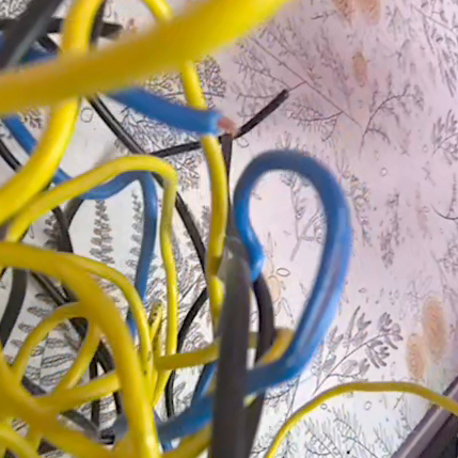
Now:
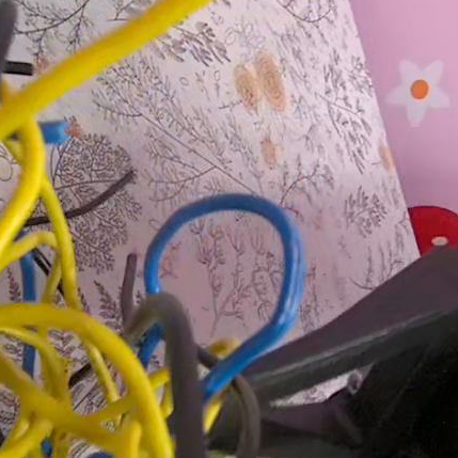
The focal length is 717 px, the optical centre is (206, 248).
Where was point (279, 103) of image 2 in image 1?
[373, 14]
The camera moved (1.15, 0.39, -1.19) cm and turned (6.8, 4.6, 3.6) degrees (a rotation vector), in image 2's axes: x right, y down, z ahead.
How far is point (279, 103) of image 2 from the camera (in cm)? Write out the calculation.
Match in image 1: (373, 14)
Lens distortion: small, but non-square pixels can throw off triangulation
Depth by eye ≈ 47.1 cm
